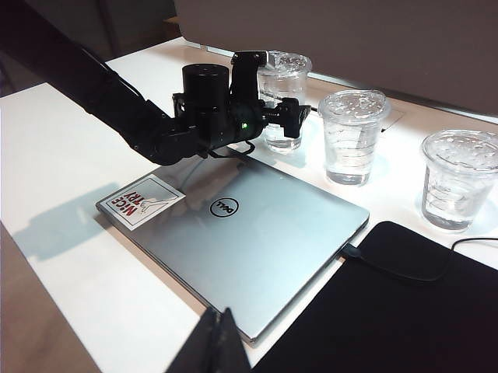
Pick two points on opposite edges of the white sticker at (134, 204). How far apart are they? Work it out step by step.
True size ≈ 9.1 cm
Edges: (114, 217), (167, 184)
Size in the image = √((167 - 114)² + (217 - 184)²) = 62 px
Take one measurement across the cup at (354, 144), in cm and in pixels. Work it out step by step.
True size ≈ 13.6 cm
Edges: (354, 90), (354, 184)
Size in the image = 184 - 90 = 94 px
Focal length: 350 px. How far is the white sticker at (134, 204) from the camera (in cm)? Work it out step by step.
Depth = focal length · true size / size in the image = 350 · 9.1 / 62 = 51.4 cm
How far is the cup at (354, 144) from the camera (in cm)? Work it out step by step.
Depth = focal length · true size / size in the image = 350 · 13.6 / 94 = 50.6 cm
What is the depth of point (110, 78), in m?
0.387
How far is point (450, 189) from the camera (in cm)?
41.1
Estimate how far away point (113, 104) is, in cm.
39.6
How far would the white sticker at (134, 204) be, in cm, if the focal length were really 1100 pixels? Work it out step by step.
Depth = focal length · true size / size in the image = 1100 · 9.1 / 62 = 161.5 cm
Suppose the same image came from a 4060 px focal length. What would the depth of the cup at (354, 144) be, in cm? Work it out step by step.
Depth = focal length · true size / size in the image = 4060 · 13.6 / 94 = 587.4 cm
